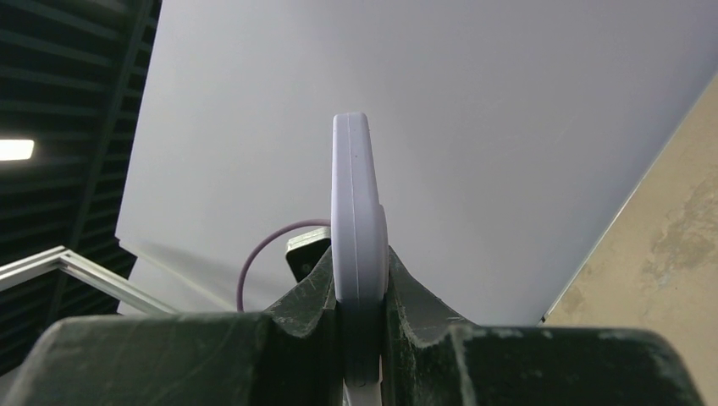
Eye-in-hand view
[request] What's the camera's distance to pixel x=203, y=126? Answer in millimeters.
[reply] 762 millimeters
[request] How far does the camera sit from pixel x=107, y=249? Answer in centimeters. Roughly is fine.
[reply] 284 centimeters
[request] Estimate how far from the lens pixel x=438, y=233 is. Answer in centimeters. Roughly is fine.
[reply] 71 centimeters
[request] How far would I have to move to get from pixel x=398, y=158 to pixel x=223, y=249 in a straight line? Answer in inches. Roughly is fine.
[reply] 18 inches
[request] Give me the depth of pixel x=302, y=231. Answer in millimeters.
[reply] 781 millimeters
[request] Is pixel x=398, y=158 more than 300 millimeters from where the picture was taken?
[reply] Yep
